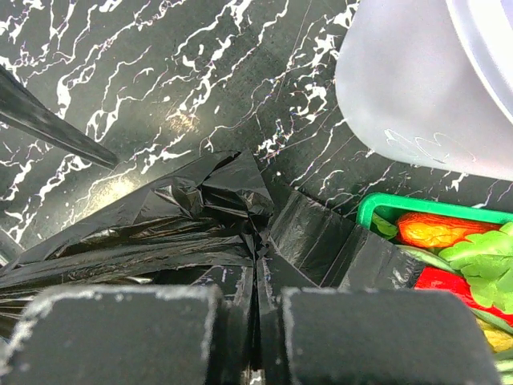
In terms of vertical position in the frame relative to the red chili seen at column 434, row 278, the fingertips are further up.
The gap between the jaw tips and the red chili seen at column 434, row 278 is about 250 mm.
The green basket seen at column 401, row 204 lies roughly 210 mm from the fingertips.
